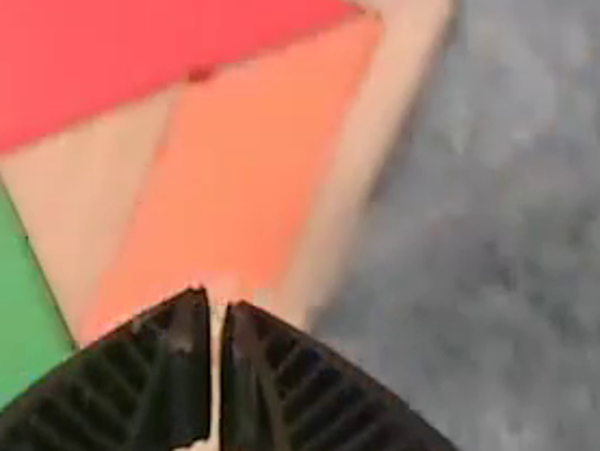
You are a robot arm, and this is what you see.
Depth reading at pixel 488,37? [m] Roughly is fine.
0.18 m.
Between pixel 5,350 and pixel 503,315, what's the distance? [m] Roughly is fine.
0.09 m.
What distance is pixel 328,298 from the camera at? [m] Roughly is fine.
0.18 m.
In this photo, does pixel 5,350 lie less than 0.33 m from the point the shot was taken from?
Yes.
